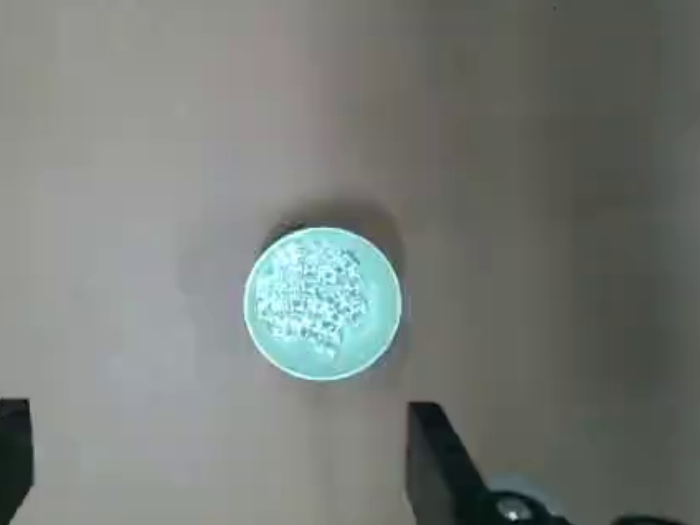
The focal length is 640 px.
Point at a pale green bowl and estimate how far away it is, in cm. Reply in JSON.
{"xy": [296, 359], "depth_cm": 57.5}
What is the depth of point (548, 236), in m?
0.593
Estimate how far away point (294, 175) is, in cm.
59.3
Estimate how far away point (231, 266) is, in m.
0.603
